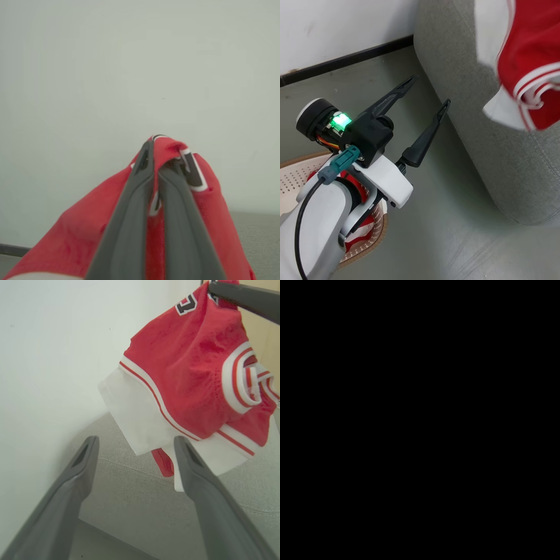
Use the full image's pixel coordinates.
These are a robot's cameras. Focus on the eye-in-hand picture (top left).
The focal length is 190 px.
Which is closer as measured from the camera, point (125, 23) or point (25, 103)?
point (125, 23)

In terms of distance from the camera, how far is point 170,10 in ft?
1.284

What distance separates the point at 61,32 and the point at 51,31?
2.3 centimetres

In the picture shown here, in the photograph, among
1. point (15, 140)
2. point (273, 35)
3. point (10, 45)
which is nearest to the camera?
point (273, 35)

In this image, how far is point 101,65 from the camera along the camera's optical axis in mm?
442

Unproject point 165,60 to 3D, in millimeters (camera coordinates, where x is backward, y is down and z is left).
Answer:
(-427, -179, -58)

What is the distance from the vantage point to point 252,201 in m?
0.535

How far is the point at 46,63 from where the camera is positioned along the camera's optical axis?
1.475 ft

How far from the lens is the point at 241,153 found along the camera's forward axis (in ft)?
1.600

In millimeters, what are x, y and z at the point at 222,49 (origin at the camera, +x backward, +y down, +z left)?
(-409, -198, -182)

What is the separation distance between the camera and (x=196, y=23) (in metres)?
0.396

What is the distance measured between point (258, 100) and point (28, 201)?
2.299 ft

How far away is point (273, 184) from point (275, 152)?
0.096 metres

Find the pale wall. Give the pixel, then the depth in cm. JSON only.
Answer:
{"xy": [146, 78], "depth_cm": 44.3}

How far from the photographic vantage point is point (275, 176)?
19.78 inches

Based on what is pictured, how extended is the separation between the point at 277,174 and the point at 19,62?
713 millimetres

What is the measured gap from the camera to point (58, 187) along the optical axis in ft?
1.868
